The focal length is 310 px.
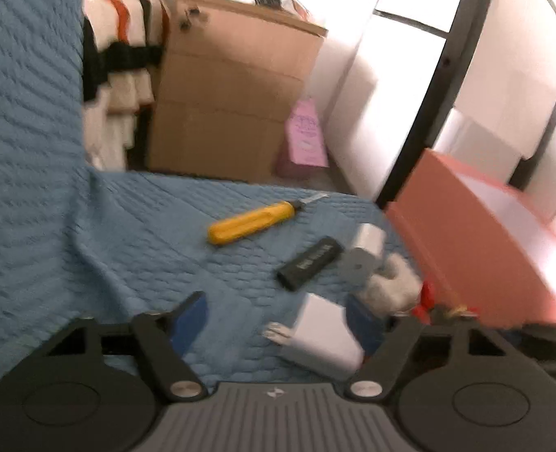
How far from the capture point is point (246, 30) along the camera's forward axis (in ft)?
2.19

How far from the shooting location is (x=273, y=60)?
0.74 metres

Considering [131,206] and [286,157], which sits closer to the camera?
[131,206]

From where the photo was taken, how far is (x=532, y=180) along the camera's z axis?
1.471 ft

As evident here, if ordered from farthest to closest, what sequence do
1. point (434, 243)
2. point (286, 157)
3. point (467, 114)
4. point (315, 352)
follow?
point (286, 157)
point (467, 114)
point (434, 243)
point (315, 352)

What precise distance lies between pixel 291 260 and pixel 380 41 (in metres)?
1.13

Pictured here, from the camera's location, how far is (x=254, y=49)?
0.71 m

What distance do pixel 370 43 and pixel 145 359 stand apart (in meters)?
1.34

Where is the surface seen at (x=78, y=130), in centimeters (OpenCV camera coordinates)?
(-19.0, -9.0, 23.6)

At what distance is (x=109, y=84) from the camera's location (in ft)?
1.40

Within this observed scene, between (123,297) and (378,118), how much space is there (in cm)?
106.3

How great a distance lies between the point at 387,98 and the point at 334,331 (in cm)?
100.8

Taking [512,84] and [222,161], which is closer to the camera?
[512,84]

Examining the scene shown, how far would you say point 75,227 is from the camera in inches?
8.30

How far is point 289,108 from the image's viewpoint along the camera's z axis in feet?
2.83

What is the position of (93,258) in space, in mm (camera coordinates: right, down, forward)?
(-137, 25, 198)

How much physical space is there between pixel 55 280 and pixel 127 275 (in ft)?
0.19

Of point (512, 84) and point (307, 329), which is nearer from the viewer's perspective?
point (307, 329)

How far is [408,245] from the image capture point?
1.143 feet

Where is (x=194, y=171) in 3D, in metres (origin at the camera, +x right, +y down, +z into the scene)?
(-0.268, -0.173, 0.947)

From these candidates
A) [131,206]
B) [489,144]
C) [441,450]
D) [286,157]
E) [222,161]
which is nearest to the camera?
[441,450]

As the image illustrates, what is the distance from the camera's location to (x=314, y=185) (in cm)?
120.9

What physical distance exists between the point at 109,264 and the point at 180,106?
691 millimetres
